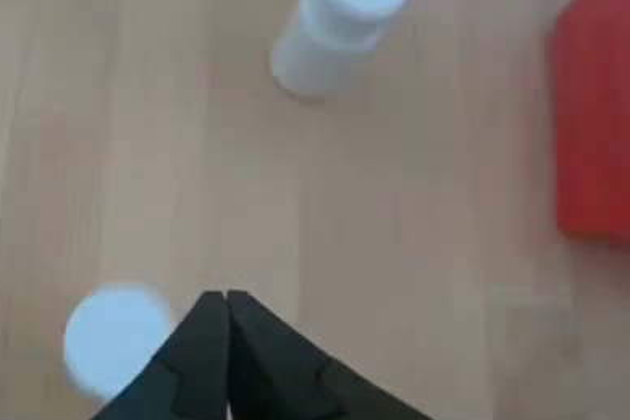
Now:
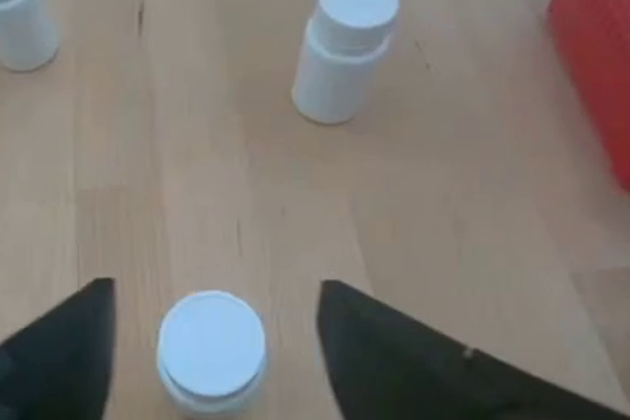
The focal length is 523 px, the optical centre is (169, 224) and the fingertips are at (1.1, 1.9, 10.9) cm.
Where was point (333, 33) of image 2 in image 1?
[329, 9]
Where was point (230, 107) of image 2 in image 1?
[201, 56]
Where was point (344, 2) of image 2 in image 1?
out of view
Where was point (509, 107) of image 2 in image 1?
[484, 120]
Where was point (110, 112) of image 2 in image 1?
[66, 34]
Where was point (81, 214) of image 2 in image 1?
[13, 149]
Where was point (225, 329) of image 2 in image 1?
[132, 330]
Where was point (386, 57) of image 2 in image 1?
[376, 47]
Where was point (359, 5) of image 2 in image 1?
out of view
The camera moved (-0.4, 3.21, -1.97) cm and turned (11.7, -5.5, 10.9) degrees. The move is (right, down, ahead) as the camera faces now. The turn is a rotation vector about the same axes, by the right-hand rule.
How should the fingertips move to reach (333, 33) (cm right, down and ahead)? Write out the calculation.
In image 1: (329, 9)
Lens distortion: small
With the camera's turn undone = (329, 9) rotated by (-11.7, 5.5, -10.9) degrees = (340, 91)
Shift in y = 91 - 33 = 58 px
Pixels from centre = 91 - 224 = -133 px
Depth = (focal length * move down - pixels from centre * move ahead) / shift = (523 * 3.21 - (-133) * (-1.97)) / 58 = (1678.83 - 262.01) / 58 = 1416.82 / 58 = 24.4 cm
Right of the camera = (x - centre x) * depth / focal length = (333 - 169) * 24.4 / 523 = 7.7 cm
Down from the camera = (y - centre y) * depth / focal length = (33 - 224) * 24.4 / 523 = -8.9 cm
From the fingertips = (right, down, depth) - fingertips = (7.7, -8.9, 24.4) - (1.1, 1.9, 10.9) = (6.6, -10.8, 13.5) cm
Between the fingers? no
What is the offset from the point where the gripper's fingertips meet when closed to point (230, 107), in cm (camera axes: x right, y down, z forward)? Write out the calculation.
In image 1: (201, 56)
Lens distortion: small
With the camera's turn undone = (201, 56) rotated by (-11.7, 5.5, -10.9) degrees = (228, 159)
Shift in y = 159 - 107 = 52 px
Pixels from centre = 159 - 224 = -65 px
Depth = (focal length * move down - pixels from centre * move ahead) / shift = (523 * 3.21 - (-65) * (-1.97)) / 52 = (1678.83 - 128.05) / 52 = 1550.78 / 52 = 29.8 cm
Right of the camera = (x - centre x) * depth / focal length = (230 - 169) * 29.8 / 523 = 3.5 cm
Down from the camera = (y - centre y) * depth / focal length = (107 - 224) * 29.8 / 523 = -6.7 cm
From the fingertips = (right, down, depth) - fingertips = (3.5, -6.7, 29.8) - (1.1, 1.9, 10.9) = (2.4, -8.6, 18.9) cm
Between the fingers? no
